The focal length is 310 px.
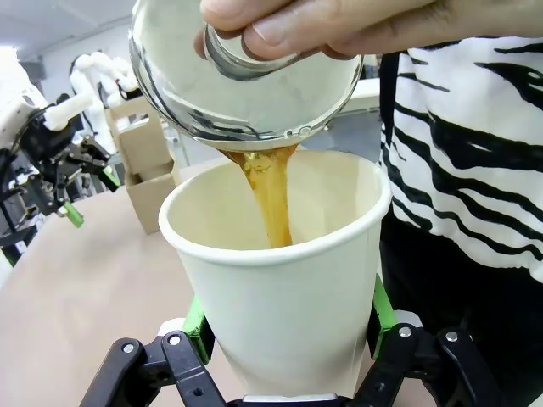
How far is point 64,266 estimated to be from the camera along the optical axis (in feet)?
1.525

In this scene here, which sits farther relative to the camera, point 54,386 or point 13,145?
point 13,145

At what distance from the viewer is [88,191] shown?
193.8cm

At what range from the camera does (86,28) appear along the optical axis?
423.3 cm

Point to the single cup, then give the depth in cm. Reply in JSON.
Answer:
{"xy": [280, 280], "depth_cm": 7.9}

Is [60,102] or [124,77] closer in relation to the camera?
[60,102]

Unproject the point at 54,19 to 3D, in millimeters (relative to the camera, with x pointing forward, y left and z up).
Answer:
(3014, 3119, 2752)

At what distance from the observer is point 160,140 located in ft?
1.767

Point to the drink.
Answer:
(271,199)

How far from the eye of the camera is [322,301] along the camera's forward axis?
0.086 meters

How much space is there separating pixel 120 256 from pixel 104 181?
0.413ft

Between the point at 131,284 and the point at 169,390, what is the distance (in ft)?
0.639

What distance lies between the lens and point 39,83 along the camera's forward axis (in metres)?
4.331

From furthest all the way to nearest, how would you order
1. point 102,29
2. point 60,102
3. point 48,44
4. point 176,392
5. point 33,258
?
point 102,29
point 48,44
point 33,258
point 60,102
point 176,392

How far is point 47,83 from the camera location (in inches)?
180.79

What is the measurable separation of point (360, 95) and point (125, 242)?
138.6cm

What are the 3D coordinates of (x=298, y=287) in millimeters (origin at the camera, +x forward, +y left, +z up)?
(81, -7, -21)

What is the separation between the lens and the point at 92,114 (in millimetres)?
1712
